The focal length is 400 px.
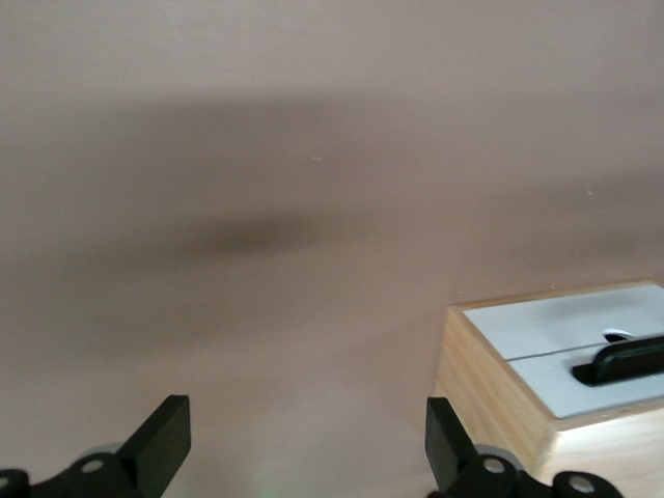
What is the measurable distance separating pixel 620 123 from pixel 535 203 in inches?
5.27

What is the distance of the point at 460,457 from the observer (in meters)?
0.112

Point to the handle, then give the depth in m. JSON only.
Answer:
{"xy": [627, 357], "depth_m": 0.403}

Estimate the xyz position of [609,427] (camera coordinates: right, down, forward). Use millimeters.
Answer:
(254, 161, 369)

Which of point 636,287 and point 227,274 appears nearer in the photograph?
point 227,274

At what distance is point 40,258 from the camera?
38.1cm

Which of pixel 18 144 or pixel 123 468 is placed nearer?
pixel 123 468

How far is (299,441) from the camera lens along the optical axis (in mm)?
583

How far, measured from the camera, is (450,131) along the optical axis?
428mm

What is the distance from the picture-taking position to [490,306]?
0.541 m

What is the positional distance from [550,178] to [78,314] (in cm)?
55.7

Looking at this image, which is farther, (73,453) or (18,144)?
(73,453)

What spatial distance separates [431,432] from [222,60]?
0.334 metres

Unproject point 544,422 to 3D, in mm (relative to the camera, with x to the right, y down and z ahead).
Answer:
(192, 156, 367)

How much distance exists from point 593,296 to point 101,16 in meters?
0.660

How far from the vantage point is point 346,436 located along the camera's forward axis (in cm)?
60.4

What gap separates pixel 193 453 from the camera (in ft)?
1.763

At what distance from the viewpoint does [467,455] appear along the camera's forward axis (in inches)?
4.41
